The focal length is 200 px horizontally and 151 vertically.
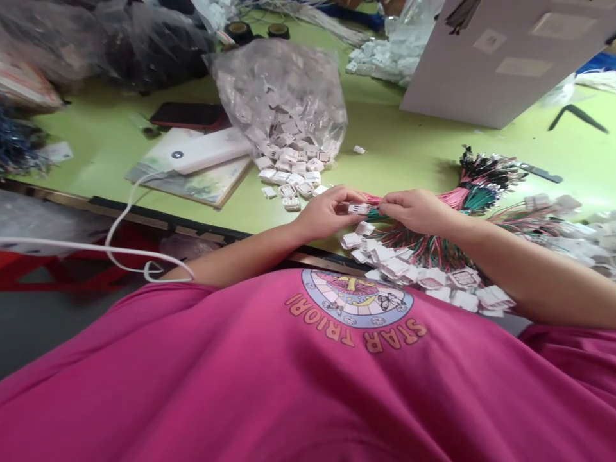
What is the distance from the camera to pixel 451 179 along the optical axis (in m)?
0.373

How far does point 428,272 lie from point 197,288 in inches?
11.79

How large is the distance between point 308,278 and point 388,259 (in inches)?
4.49

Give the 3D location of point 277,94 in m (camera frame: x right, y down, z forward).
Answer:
(-0.053, -0.328, 0.378)

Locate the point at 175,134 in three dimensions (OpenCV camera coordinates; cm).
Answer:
(-25.7, -25.0, 43.3)

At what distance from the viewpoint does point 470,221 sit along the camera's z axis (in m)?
0.214

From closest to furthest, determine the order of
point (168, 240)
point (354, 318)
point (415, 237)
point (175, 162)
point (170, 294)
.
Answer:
point (354, 318), point (170, 294), point (415, 237), point (175, 162), point (168, 240)

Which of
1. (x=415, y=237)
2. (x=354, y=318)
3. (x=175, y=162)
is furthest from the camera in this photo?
(x=175, y=162)

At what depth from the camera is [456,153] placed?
38.5cm

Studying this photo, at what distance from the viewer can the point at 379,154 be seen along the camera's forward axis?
40.4 centimetres

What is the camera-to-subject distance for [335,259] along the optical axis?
34.5 cm

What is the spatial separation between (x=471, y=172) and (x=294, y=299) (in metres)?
0.409

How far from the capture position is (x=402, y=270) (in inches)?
9.66

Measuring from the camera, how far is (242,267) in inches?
12.02

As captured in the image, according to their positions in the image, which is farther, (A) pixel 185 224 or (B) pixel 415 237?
(A) pixel 185 224

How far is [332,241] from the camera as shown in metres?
0.350

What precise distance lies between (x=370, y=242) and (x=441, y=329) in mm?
157

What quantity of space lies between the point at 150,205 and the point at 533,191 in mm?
748

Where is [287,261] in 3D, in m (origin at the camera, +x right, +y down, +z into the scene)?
(-0.034, 0.073, 0.362)

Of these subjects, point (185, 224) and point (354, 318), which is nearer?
point (354, 318)

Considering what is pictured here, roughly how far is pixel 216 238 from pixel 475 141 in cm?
58.3

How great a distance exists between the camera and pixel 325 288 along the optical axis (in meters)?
0.221

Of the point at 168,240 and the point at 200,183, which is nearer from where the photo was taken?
the point at 200,183
